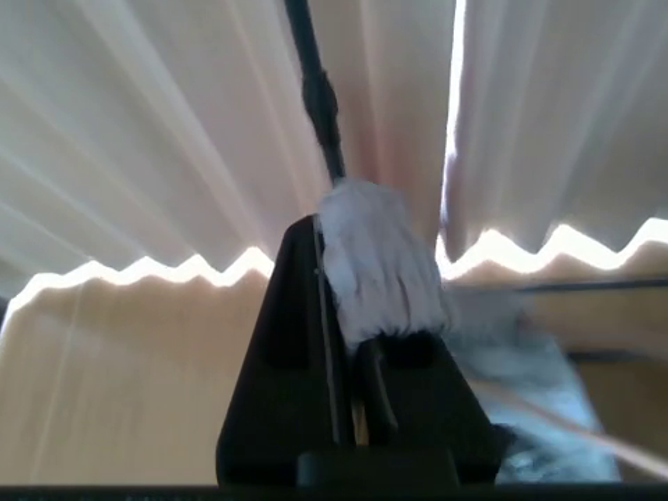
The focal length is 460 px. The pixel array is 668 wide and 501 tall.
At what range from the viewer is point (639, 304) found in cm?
109.8

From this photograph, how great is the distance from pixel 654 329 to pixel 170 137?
1113 millimetres

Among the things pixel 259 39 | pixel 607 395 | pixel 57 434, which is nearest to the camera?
pixel 259 39

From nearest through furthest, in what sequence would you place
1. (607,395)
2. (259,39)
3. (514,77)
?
(259,39) < (514,77) < (607,395)

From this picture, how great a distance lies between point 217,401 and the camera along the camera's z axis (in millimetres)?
1186

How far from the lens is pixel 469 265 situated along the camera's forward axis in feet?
3.95

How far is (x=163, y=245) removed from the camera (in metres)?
1.21

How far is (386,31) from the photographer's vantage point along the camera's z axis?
61.9cm

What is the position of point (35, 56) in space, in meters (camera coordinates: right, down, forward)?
(-0.440, -0.287, 0.632)

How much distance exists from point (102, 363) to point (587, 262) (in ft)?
4.39

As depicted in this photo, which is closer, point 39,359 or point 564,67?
point 564,67

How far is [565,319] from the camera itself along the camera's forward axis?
111.1 centimetres

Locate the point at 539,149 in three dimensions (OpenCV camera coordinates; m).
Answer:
(0.355, -0.178, 0.829)

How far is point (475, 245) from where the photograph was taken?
1189 millimetres

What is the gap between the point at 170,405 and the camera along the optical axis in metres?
1.21

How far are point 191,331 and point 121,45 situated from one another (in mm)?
852

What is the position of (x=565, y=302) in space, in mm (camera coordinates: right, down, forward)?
(543, 122, 1126)

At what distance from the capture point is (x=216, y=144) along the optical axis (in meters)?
0.75

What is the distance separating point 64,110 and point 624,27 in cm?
80.8

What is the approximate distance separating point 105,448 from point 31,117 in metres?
0.90

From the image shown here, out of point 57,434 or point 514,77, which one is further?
point 57,434

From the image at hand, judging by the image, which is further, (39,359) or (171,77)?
(39,359)

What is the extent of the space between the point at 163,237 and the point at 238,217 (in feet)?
0.78
